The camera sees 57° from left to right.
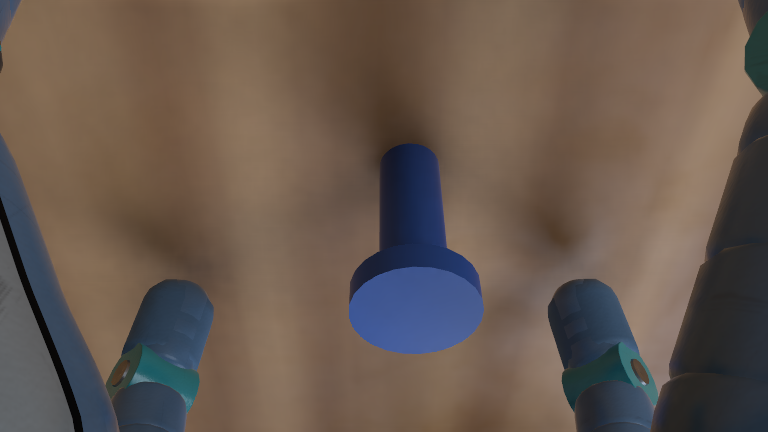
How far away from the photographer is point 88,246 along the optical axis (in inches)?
6.21

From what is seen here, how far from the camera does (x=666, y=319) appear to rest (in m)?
0.176

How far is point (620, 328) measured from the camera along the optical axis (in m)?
0.143

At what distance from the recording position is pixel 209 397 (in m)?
0.199

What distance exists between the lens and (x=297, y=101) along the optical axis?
0.433ft

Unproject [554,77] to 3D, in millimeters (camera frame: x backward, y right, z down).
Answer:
(-129, 31, -25)

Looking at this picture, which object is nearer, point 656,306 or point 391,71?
point 391,71

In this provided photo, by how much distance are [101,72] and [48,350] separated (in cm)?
9.1

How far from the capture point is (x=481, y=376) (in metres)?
0.192

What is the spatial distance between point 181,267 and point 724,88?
0.120 meters

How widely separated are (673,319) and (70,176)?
0.144m

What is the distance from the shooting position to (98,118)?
13.4 cm

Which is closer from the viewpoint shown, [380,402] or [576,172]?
[576,172]

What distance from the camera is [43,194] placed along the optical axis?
0.483 ft

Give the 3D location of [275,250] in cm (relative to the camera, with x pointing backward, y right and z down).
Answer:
(-15.9, -2.4, 0.8)

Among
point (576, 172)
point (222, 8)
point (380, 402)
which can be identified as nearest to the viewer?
point (222, 8)

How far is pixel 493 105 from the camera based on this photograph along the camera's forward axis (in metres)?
0.133

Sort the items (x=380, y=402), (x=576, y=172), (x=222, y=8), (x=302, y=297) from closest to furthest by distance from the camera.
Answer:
1. (x=222, y=8)
2. (x=576, y=172)
3. (x=302, y=297)
4. (x=380, y=402)

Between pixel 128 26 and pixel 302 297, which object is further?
pixel 302 297

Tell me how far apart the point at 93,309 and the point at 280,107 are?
0.257 ft

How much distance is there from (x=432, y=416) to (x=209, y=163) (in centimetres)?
10.6

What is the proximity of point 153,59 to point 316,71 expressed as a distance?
0.095ft

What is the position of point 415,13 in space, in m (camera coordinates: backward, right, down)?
(-0.120, 0.005, -0.035)
